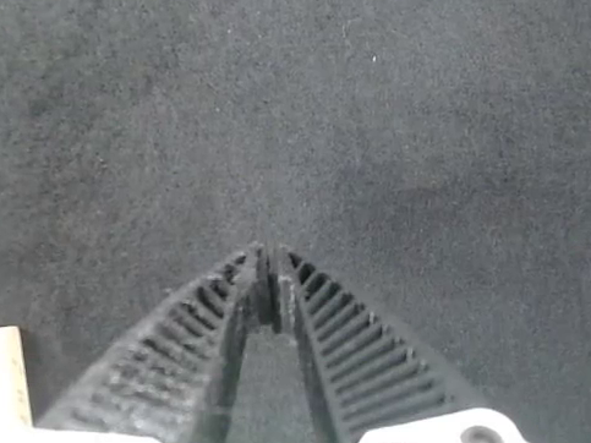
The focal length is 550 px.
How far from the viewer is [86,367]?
17.4 centimetres

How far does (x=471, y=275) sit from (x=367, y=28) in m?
0.09

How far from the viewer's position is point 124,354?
0.10m

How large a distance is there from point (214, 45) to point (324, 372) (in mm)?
123

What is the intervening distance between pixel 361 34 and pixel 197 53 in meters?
0.05

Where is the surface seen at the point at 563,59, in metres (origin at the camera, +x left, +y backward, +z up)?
(-0.089, -0.181, 0.054)

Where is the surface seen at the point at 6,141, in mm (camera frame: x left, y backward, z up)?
(91, -177, 25)

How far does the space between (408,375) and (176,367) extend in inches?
1.48

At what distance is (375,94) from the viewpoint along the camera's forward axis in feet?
0.59

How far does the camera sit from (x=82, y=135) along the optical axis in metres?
0.18

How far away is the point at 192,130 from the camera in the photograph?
17.8cm

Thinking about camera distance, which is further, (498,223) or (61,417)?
(498,223)

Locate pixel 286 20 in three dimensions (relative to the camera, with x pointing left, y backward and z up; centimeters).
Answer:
(0.3, -18.1, 6.7)

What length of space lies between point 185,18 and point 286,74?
0.124 ft

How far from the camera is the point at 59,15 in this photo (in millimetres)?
179

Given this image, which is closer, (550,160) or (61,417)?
(61,417)

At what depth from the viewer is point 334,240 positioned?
0.18m

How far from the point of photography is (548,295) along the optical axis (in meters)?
0.18

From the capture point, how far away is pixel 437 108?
0.589 ft
